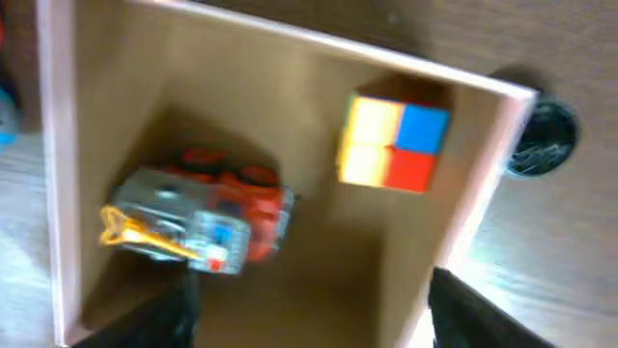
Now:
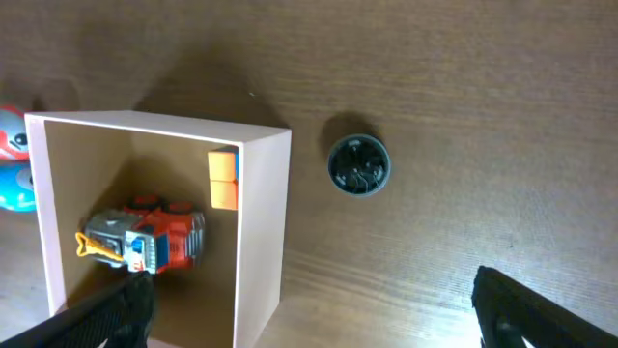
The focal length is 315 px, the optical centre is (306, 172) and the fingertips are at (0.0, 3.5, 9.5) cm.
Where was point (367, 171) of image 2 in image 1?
[545, 148]
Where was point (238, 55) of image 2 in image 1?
out of view
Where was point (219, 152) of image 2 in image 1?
[379, 99]
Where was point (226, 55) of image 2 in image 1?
out of view
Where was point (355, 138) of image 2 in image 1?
[547, 104]
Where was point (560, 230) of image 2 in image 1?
out of view
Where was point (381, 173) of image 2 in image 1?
[562, 153]
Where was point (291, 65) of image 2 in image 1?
out of view
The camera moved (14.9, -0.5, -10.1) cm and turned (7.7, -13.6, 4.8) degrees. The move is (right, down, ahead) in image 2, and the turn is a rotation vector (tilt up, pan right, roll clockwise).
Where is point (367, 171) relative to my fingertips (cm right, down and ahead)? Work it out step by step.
In image 1: (545, 148)
Lens distortion: small
With the camera's turn undone = (545, 148) rotated by (-7.7, 13.6, -4.8) degrees = (688, 161)
Disparity in x = 688 - 367 = 321 px
Pixels from centre = 688 - 306 = 382 px
Depth = (focal length * move right - pixels from centre * move ahead) / disparity = (315 * 14.9 - 382 * (-10.1)) / 321 = (4693.5 - (-3858.2)) / 321 = 8551.7 / 321 = 26.6 cm
Right of the camera = (x - centre x) * depth / focal length = (367 - 306) * 26.6 / 315 = 5.2 cm
Down from the camera = (y - centre y) * depth / focal length = (171 - 172) * 26.6 / 315 = -0.1 cm
Offset = (right, down, depth) - fingertips = (5.2, -0.1, 26.6) - (0.0, 3.5, 9.5) = (5.2, -3.6, 17.1) cm
If I closed now, would that point be between the fingertips? no
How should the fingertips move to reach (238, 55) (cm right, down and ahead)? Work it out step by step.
In image 1: out of view, so can't triangulate
Depth: about 29.5 cm
Right of the camera: about -6.3 cm
Down from the camera: about -11.1 cm
Offset = (right, down, depth) - fingertips = (-6.3, -11.1, 29.5) - (0.0, 3.5, 9.5) = (-6.3, -14.6, 20.0) cm
If I closed now, would that point be between the fingertips? no
